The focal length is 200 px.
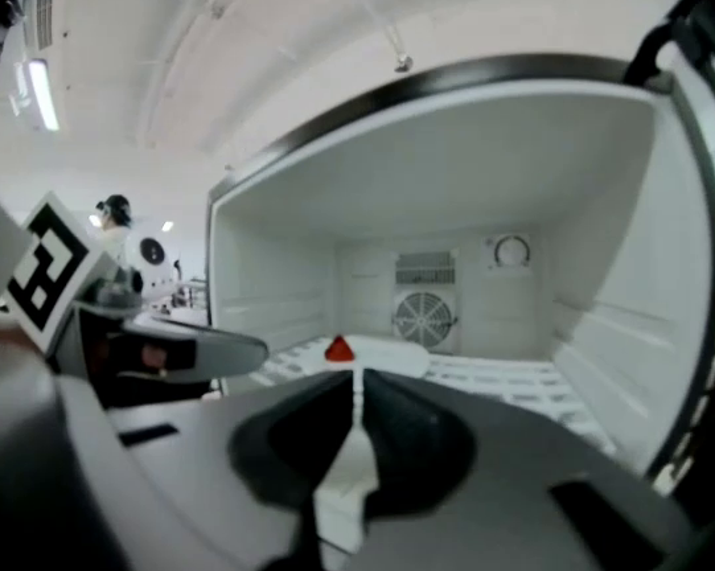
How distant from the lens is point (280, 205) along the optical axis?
0.18 m

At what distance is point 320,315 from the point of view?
339 mm

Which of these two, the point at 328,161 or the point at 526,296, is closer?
the point at 328,161

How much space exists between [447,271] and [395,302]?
88mm

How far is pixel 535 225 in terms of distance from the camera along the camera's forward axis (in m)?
0.19

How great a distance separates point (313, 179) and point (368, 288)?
212 millimetres

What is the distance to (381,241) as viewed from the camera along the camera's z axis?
0.31 meters

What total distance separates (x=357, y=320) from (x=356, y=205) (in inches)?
8.09

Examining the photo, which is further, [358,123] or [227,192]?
[227,192]

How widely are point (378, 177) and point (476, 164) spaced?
0.07m

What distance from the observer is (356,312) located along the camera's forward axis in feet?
1.11

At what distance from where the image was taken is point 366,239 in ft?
1.05

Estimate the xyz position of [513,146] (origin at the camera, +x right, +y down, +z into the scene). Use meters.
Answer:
(0.089, -0.078, 0.080)

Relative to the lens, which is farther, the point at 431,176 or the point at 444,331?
the point at 444,331

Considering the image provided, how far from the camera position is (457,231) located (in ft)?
0.81

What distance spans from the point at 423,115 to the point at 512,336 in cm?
27.1

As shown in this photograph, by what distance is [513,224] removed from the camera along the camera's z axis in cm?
20.3

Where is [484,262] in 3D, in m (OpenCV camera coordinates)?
(0.166, -0.029, 0.235)

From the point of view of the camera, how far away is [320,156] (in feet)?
0.37

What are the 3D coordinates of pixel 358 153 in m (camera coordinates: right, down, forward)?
(0.001, -0.081, 0.109)

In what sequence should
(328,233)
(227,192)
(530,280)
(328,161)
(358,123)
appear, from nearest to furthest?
(358,123), (328,161), (227,192), (530,280), (328,233)

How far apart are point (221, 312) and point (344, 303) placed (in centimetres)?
20.0

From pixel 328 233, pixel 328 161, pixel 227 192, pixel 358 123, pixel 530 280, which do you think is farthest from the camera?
pixel 328 233
